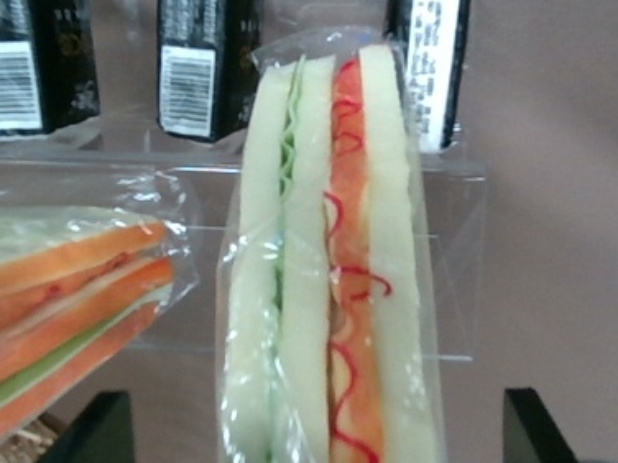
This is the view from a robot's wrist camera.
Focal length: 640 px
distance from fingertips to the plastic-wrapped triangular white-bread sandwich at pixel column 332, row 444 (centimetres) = 1.2
